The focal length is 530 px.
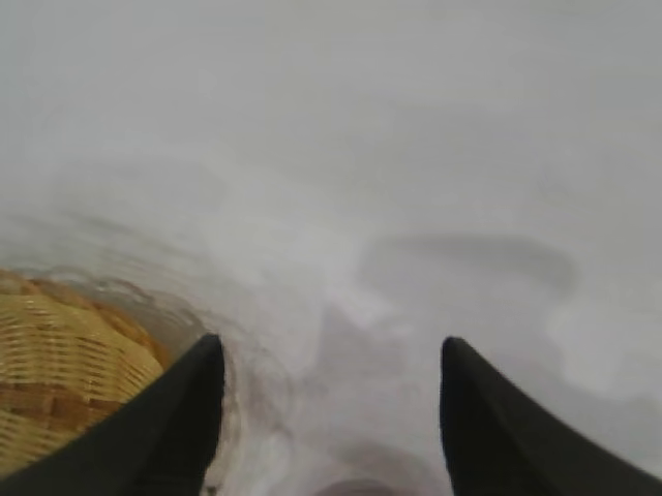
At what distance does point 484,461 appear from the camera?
94 mm

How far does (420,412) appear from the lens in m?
0.22

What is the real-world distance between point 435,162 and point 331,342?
96 mm

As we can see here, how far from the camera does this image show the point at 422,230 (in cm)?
24.1

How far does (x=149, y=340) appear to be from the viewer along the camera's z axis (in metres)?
0.21

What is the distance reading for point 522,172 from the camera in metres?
0.24

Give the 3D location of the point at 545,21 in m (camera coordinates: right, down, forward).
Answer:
(0.099, -0.101, 0.251)

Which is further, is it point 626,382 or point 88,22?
point 88,22

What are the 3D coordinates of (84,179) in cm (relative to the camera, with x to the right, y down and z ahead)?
(-12.9, -3.0, 27.5)

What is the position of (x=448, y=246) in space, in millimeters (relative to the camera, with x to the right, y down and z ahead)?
(51, 4, 238)

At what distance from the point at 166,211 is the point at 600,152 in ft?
0.67

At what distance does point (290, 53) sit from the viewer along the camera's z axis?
10.86 inches

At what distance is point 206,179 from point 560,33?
0.593 feet

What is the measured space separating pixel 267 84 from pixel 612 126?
16.4cm

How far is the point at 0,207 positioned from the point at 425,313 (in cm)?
22.8

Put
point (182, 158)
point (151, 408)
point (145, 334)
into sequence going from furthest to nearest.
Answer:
point (182, 158) > point (145, 334) > point (151, 408)

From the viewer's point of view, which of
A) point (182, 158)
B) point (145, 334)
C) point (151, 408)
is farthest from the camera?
point (182, 158)

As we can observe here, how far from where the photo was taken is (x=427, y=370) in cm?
22.3

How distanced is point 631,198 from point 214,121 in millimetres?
197

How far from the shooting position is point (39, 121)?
0.946 feet

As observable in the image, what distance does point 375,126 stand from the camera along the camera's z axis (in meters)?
0.26

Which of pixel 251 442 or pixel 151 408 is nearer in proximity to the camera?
pixel 151 408

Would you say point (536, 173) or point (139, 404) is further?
point (536, 173)
